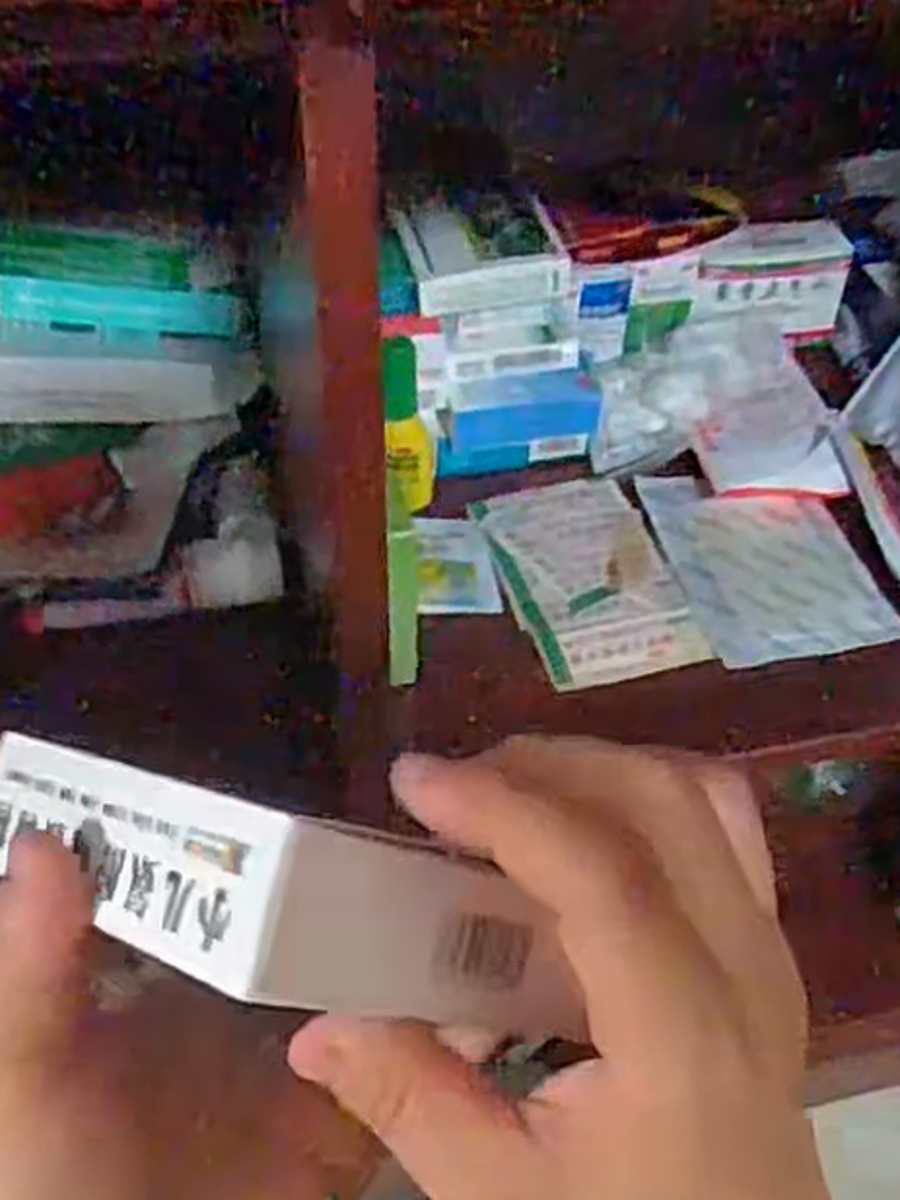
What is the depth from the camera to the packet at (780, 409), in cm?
68.4
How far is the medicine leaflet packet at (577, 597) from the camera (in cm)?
62.4
